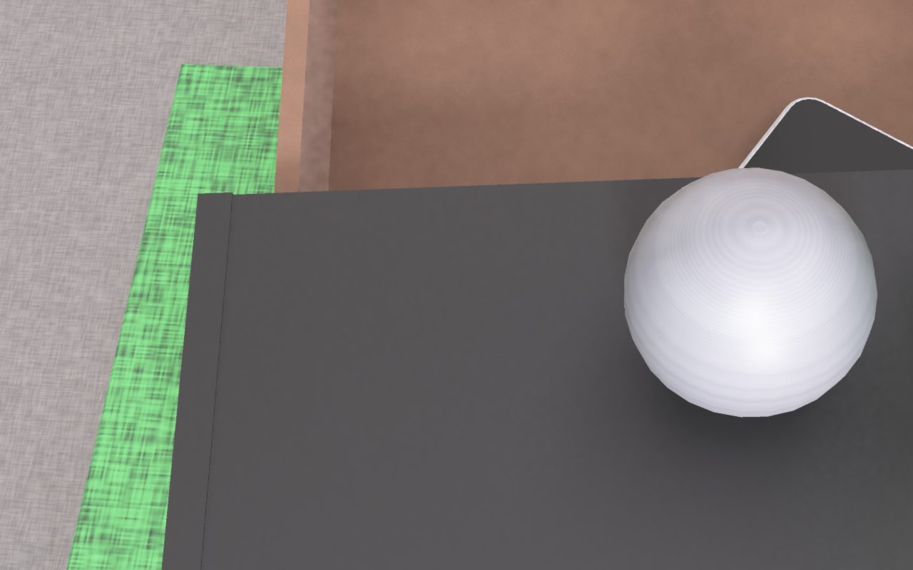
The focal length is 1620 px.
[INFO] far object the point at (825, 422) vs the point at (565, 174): The point at (565, 174).
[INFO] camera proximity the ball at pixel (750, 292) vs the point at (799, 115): The ball at pixel (750, 292).
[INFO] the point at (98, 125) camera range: 2.144 m.
